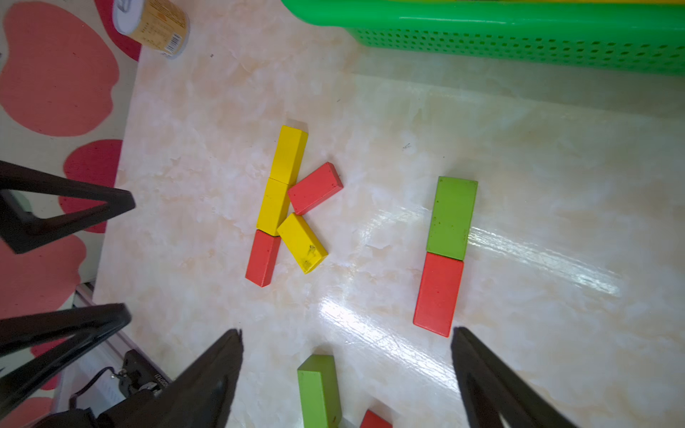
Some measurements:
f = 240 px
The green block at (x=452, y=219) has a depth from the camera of 196 mm.
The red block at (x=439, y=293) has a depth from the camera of 199 mm.
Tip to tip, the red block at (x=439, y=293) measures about 60 mm.
